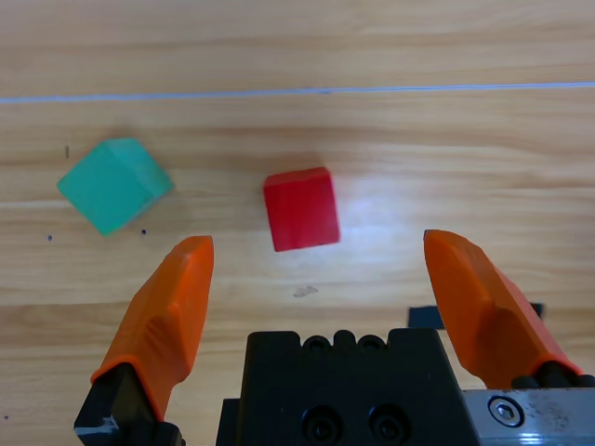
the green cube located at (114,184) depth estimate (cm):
20.5
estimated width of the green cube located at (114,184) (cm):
5.4
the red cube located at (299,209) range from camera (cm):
21.1
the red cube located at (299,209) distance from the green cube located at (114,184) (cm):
10.5
